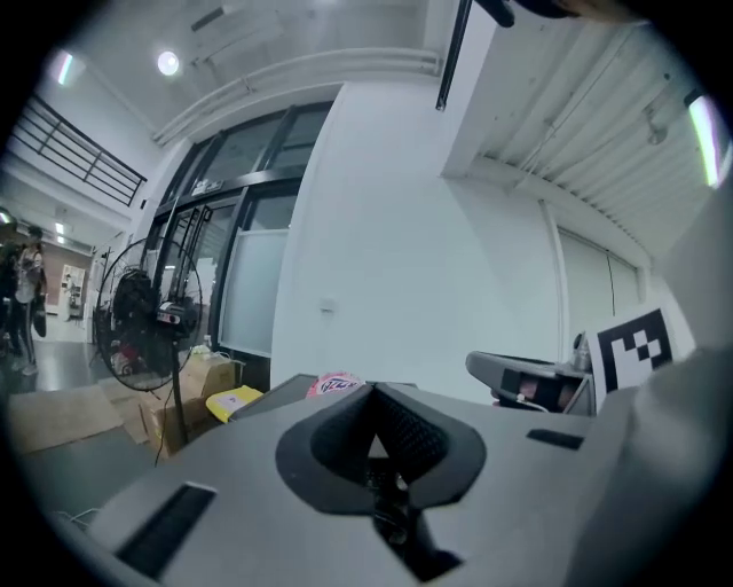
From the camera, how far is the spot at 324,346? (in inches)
42.6 inches

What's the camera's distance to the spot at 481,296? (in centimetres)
105.9 centimetres

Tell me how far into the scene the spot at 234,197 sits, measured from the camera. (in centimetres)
166.6 centimetres

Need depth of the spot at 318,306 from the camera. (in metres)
1.115 metres

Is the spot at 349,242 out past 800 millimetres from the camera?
yes

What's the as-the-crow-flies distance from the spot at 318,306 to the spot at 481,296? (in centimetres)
110.3 centimetres

